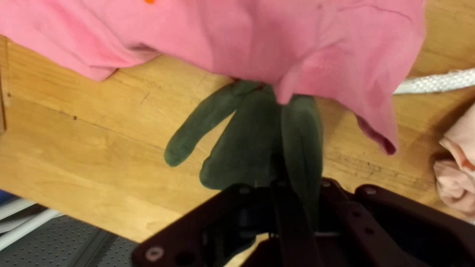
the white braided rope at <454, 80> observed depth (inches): 9
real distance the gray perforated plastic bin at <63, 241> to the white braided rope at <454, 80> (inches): 42
